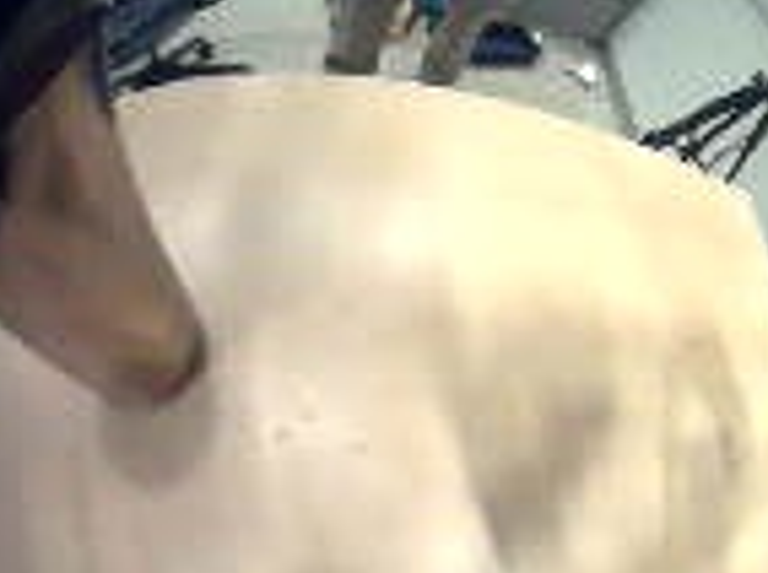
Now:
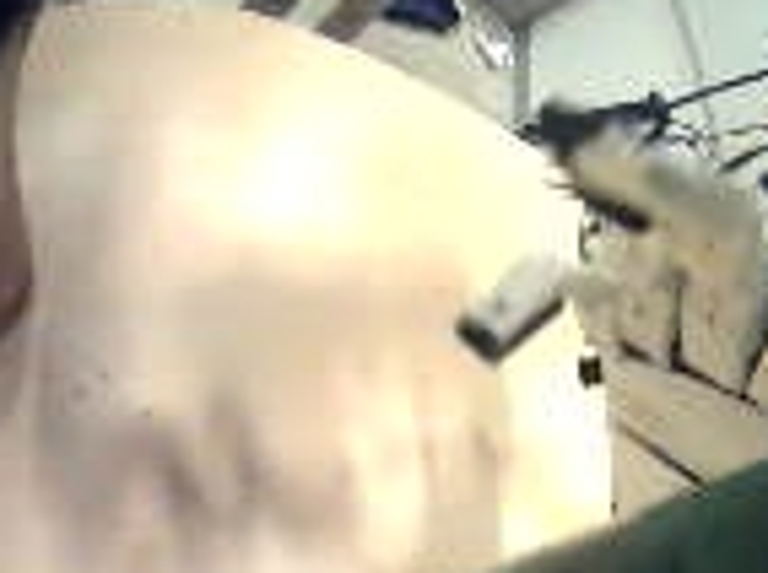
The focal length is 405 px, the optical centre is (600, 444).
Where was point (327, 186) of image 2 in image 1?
[501, 230]
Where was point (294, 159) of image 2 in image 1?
[465, 210]
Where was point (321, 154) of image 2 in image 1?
[488, 201]
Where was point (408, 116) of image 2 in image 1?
[553, 152]
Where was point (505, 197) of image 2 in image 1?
[659, 209]
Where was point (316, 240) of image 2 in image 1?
[505, 280]
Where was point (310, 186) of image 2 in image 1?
[487, 232]
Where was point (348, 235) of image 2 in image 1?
[532, 271]
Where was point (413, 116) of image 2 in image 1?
[557, 151]
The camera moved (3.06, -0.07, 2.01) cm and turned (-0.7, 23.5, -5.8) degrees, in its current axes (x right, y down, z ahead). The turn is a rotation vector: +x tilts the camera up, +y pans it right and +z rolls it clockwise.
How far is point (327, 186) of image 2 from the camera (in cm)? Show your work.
Same point in image 1: (501, 230)
Lens distortion: too large to triangulate
Estimated depth ~ 27.8 cm
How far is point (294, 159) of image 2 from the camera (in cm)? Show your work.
Same point in image 1: (465, 210)
Lens distortion: too large to triangulate
Estimated depth ~ 24.7 cm
